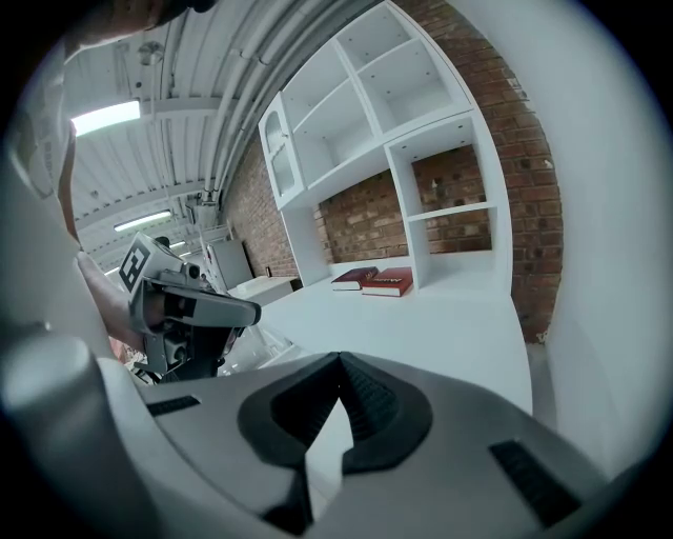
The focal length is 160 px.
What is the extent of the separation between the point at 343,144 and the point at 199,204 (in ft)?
11.892

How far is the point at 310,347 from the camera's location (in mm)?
388

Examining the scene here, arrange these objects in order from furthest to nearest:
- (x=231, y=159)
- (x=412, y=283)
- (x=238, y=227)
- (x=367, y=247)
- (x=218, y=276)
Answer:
(x=238, y=227) > (x=218, y=276) > (x=231, y=159) > (x=367, y=247) > (x=412, y=283)

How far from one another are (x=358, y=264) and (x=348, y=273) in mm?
120

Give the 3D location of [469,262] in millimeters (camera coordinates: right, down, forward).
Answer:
(516, -39, 528)

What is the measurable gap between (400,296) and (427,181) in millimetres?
538

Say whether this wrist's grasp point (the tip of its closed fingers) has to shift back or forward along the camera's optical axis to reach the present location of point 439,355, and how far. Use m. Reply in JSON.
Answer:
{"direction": "forward", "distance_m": 0.146}

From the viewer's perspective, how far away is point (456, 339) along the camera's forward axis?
270 millimetres

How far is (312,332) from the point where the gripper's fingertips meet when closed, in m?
0.388

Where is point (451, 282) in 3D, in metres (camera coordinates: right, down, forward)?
(0.384, 0.035, 0.480)

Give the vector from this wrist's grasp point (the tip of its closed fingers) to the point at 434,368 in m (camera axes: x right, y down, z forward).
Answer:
(0.173, 0.116, 0.122)

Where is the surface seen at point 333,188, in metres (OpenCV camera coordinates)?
(-0.032, -0.447, 0.792)

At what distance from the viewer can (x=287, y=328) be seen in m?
0.523

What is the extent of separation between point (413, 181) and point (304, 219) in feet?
2.328

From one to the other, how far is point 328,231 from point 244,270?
7.040 ft

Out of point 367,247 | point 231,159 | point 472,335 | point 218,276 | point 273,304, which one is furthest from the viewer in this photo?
point 218,276

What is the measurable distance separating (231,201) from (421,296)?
3344mm

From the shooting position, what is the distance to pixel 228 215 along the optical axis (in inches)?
112.20

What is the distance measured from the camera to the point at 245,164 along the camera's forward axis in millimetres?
1729

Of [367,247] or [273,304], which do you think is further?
[367,247]

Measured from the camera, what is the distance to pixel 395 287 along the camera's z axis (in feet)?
1.769

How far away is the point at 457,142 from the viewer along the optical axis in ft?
1.249

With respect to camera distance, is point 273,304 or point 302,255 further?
point 302,255

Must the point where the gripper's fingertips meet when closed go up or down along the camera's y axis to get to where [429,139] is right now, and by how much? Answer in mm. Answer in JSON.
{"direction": "up", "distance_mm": 470}

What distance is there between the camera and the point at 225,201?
2.803 metres

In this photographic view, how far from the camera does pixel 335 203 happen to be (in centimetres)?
101.0
